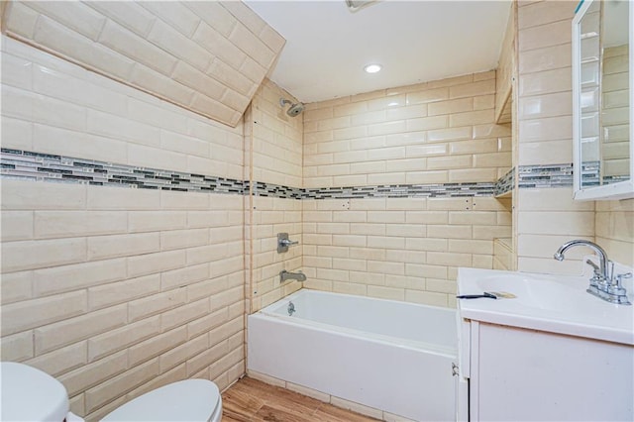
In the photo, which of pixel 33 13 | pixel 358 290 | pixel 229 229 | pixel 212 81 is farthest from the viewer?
pixel 358 290

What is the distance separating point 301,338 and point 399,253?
1076mm

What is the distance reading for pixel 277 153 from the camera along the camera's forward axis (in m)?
2.39

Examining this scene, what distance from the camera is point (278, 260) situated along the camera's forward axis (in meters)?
2.40

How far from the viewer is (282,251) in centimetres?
244

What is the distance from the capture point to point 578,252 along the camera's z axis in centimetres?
135

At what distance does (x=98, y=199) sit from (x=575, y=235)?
2.24 meters

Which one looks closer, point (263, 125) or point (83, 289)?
point (83, 289)

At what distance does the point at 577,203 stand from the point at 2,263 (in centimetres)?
242

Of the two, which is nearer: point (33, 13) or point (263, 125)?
point (33, 13)

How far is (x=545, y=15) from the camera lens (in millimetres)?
1390

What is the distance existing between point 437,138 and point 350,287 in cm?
150

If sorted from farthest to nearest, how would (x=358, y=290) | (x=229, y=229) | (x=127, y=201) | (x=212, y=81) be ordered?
(x=358, y=290)
(x=229, y=229)
(x=212, y=81)
(x=127, y=201)

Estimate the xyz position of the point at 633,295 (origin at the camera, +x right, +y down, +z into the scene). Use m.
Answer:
(1.13, 0.30, 0.99)

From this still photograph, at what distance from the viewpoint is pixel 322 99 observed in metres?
2.66

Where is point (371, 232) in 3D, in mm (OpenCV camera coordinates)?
(493, 191, 2480)

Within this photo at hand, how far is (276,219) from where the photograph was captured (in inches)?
93.9

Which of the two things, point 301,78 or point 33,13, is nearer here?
point 33,13

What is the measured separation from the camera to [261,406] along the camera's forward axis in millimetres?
1745

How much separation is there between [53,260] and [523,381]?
1.70 m

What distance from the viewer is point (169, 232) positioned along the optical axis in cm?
154

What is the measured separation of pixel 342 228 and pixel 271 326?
107cm

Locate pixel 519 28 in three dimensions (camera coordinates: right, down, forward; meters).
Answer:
(1.05, -0.95, 1.43)
